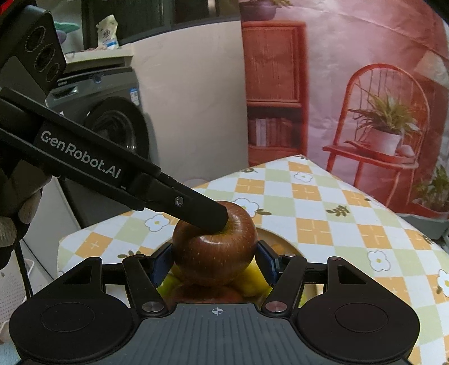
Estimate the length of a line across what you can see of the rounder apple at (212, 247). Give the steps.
Actual size ≈ 5.6 cm
Endpoints: (177, 265), (255, 226)
Apparent size = √((255 − 177)² + (265 − 226)²) = 87 px
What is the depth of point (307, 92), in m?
0.576
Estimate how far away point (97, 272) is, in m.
0.071
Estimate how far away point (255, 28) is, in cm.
50.2
